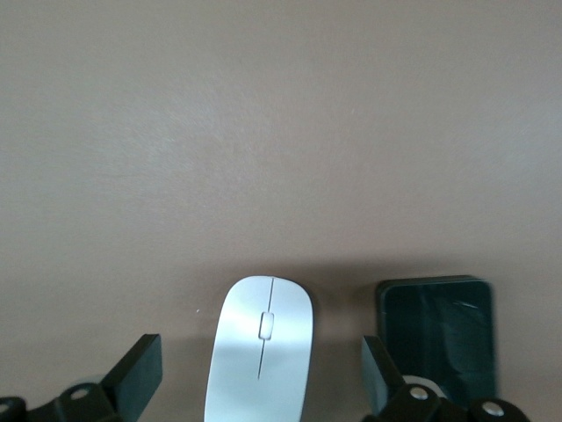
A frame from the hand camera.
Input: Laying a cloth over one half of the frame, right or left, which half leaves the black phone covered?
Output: Right.
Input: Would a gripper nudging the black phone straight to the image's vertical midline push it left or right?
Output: Left.
